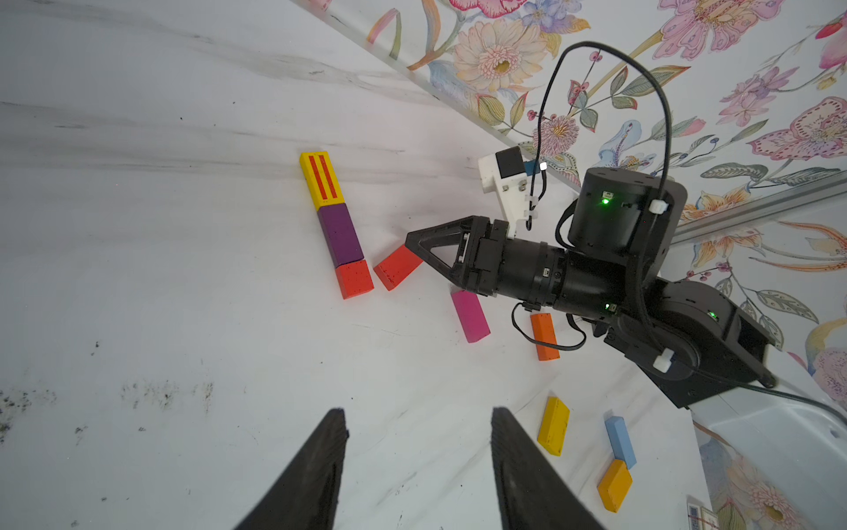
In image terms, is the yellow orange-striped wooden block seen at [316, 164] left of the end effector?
yes
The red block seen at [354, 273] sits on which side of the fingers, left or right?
left
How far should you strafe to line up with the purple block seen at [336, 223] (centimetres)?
left by 8.4 centimetres
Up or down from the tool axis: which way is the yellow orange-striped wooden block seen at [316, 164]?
up
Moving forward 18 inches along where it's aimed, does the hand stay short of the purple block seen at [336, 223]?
no
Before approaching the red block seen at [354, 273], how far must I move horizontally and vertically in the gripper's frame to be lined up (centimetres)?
left by 6.5 centimetres; down by 5.8 centimetres
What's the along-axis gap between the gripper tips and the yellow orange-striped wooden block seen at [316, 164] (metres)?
0.256 metres
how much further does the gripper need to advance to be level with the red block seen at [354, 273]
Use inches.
7.7 inches
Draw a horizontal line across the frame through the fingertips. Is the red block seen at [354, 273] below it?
no
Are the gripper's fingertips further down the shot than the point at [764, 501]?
no
